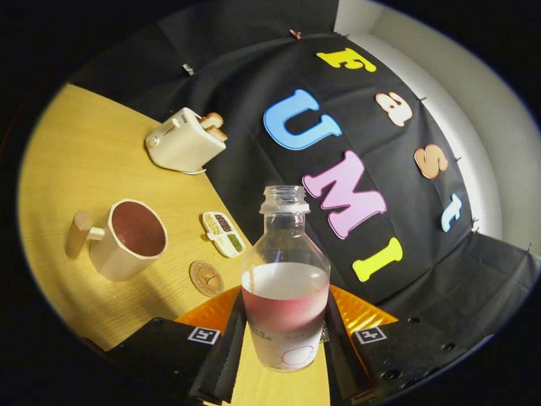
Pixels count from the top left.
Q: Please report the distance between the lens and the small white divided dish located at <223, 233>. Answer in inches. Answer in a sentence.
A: The distance from the camera to the small white divided dish located at <223, 233> is 18.1 inches.
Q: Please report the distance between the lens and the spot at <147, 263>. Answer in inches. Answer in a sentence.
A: The distance from the camera to the spot at <147, 263> is 5.6 inches.
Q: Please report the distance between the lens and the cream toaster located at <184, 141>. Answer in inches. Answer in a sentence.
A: The distance from the camera to the cream toaster located at <184, 141> is 15.8 inches.
